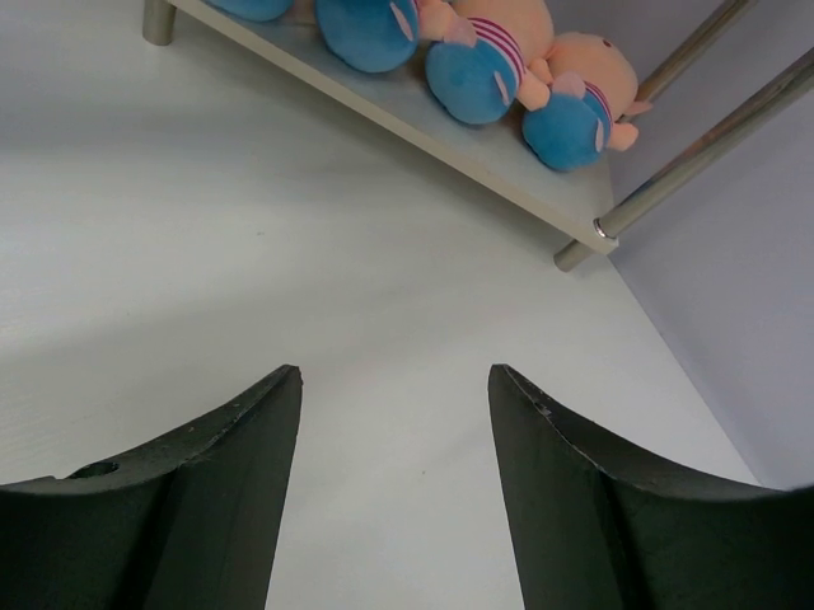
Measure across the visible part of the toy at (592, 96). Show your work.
Real size ~ 13.6 cm
Edges: (565, 169), (612, 45)
Size in pixels = sqrt((612 - 565)**2 + (169 - 45)**2) = 133 px
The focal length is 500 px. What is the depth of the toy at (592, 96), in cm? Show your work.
Depth = focal length * real size / size in pixels = 500 * 13.6 / 133 = 51.1 cm
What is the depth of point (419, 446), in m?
0.361
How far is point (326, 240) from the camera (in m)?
0.415
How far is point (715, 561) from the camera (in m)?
0.049
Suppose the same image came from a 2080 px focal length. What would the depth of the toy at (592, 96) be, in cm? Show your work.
Depth = focal length * real size / size in pixels = 2080 * 13.6 / 133 = 212.7 cm
